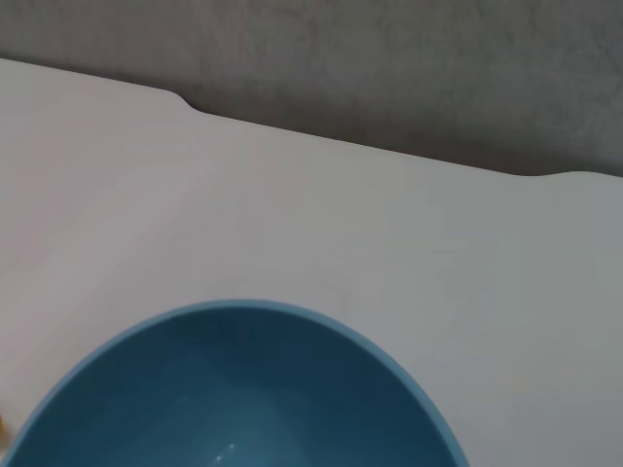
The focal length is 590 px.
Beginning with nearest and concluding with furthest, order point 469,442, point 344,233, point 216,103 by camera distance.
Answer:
1. point 469,442
2. point 344,233
3. point 216,103

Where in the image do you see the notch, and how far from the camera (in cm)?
(371, 136), 57.4 cm

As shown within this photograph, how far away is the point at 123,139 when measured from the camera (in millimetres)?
519

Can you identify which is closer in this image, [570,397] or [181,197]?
[570,397]

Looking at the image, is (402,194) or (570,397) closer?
(570,397)

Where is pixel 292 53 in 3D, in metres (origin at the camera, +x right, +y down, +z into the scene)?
(-0.024, -0.172, 0.559)

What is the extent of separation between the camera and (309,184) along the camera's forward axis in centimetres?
47.7

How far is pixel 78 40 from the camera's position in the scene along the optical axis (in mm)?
666

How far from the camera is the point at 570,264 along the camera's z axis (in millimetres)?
422

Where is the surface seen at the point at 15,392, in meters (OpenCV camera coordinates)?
(-0.178, 0.093, 0.350)

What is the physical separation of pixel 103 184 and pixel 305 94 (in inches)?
8.34

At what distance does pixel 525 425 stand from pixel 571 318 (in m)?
0.087

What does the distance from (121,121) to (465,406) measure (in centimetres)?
38.9

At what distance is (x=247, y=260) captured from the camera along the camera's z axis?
419mm

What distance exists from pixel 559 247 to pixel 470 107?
0.152 meters

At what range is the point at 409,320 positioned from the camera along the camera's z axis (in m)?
0.386

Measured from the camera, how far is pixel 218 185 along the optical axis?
0.474 m

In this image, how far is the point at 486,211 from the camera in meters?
0.459
